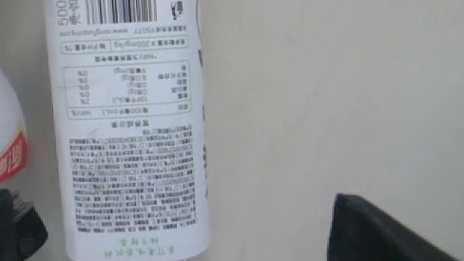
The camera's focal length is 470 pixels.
Question: Along the hand's up/down axis, how far is the bottle from the gripper's pointing line? Use a full sentence.
Answer: Viewed through the wrist-mounted camera, the bottle is displaced vertically from the gripper's boresight by 0.8 cm up.

Question: how far sideways is the bottle from the tool tip
Use a full sentence.
Answer: Measured sideways from the fingers, the position of the bottle is 1.8 cm to the left.

Question: Ignoring left-right and up-down, how far ahead of the fingers along the gripper's pointing direction is the bottle? Use a full sentence.
Answer: In the pointing direction, the distance still to close between the jaws and the bottle is 5.9 cm.

